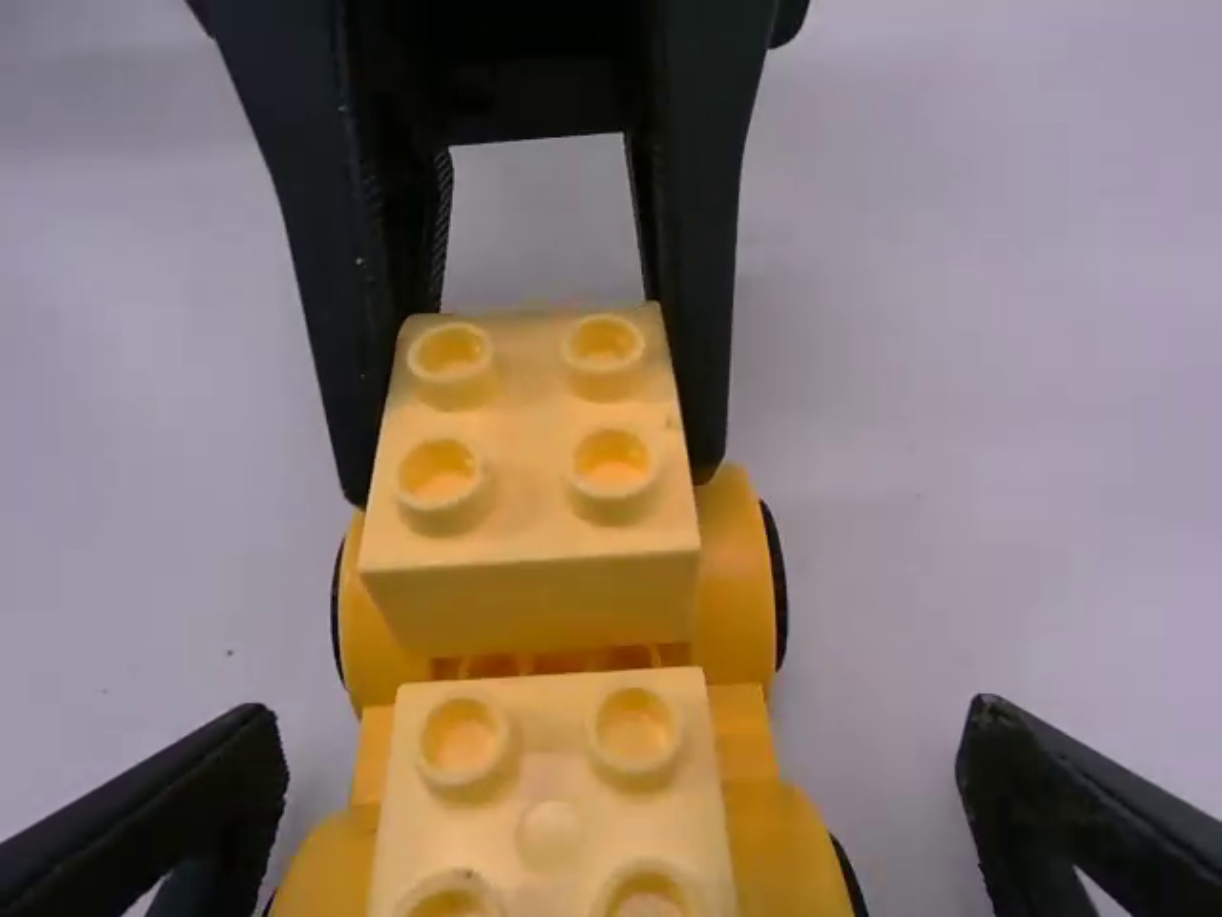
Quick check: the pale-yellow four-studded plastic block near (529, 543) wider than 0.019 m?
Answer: yes
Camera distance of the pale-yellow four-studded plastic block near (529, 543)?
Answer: About 2.9 in.
